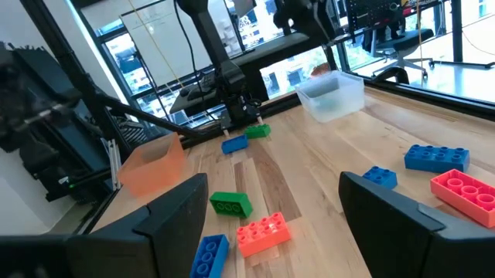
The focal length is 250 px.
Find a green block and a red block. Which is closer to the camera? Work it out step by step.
Green block: pixel (230, 204), depth: about 38.3 cm
Red block: pixel (265, 232), depth: about 31.0 cm
Depths: 31.0 < 38.3
Closer: red block
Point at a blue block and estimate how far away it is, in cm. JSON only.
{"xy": [430, 158], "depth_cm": 32.5}
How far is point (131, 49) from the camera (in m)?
3.313
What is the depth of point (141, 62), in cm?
329.0
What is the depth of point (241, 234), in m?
0.318
